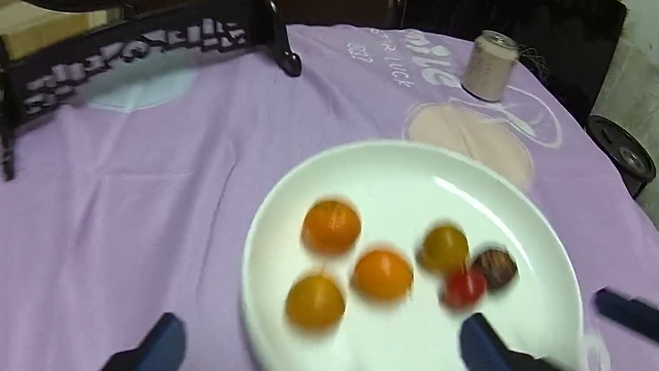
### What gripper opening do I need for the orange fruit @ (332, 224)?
Roughly 0.040 meters.

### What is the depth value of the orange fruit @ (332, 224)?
Roughly 0.243 meters.

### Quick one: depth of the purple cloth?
Roughly 0.279 meters.

